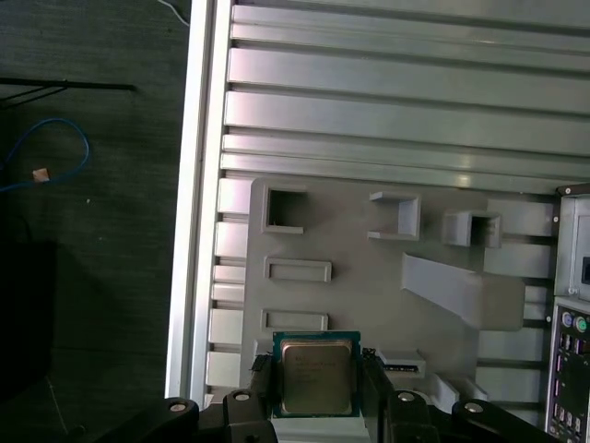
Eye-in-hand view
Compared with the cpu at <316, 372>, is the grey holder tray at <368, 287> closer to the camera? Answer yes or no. No
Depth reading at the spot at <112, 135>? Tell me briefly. Somewhere near 116.4 cm.
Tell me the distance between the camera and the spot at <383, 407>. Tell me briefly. The camera is 11.2 cm from the spot at <383, 407>.
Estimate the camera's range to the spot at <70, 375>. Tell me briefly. Somewhere near 115.9 cm.
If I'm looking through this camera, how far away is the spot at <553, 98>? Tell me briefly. About 34.1 cm from the camera.
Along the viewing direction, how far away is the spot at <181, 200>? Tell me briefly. Roughly 32.9 cm from the viewpoint.
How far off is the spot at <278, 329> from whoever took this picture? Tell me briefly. Approximately 31.8 cm.
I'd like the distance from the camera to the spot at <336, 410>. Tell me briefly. Approximately 15.1 cm.
